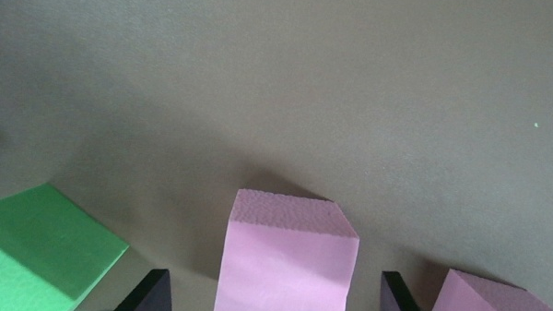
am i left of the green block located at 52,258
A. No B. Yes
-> A
